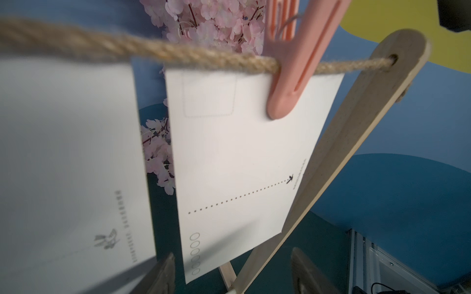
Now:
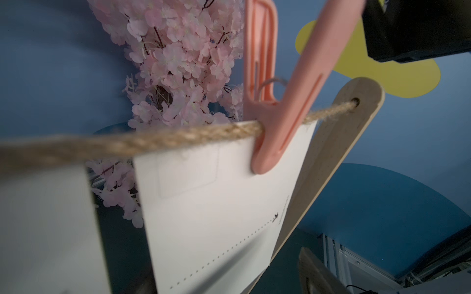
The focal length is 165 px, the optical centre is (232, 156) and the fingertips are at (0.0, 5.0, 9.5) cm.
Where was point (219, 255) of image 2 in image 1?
[233, 198]
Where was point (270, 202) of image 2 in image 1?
[285, 160]
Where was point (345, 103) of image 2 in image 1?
[379, 59]
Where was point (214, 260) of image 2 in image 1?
[227, 201]
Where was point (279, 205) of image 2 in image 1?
[295, 166]
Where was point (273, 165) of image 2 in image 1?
[289, 111]
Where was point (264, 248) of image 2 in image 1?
[276, 211]
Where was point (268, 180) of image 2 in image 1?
[283, 130]
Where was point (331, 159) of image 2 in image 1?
[359, 126]
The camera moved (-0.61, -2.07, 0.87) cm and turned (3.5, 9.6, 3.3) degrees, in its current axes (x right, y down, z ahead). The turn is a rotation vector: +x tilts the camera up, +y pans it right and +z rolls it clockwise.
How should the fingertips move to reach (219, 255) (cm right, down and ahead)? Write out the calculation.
In image 1: (233, 198)
Lens distortion: small, but non-square pixels can throw off triangulation
Depth ≈ 9.0 cm
Right of the camera ≈ -0.7 cm
Down from the camera ≈ 5.0 cm
Offset = (right, down, depth) − fingertips = (-0.7, 5.0, 9.0) − (0.0, 5.0, 9.5) = (-0.7, 0.0, -0.5) cm
Between the fingers? yes
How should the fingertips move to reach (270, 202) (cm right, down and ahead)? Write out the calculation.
In image 1: (285, 160)
Lens distortion: small
Without the rotation = (285, 160) rotated by (-3.5, -9.6, -3.3) degrees = (256, 168)
Parallax in y = 168 − 202 = -34 px
Pixels from centre = 168 − 156 = 12 px
Depth = (focal length × move down − pixels from centre × move ahead) ÷ parallax = (165 × (-2.07) − 12 × 0.87) ÷ (-34) = (-341.55 − 10.44) ÷ (-34) = -351.99 ÷ (-34) = 10.4 cm
Right of the camera = (x − centre x) × depth ÷ focal length = (270 − 232) × 10.4 ÷ 165 = 2.4 cm
Down from the camera = (y − centre y) × depth ÷ focal length = (202 − 156) × 10.4 ÷ 165 = 2.9 cm
Offset = (right, down, depth) − fingertips = (2.4, 2.9, 10.4) − (0.0, 5.0, 9.5) = (2.4, -2.1, 0.9) cm
Between the fingers? no
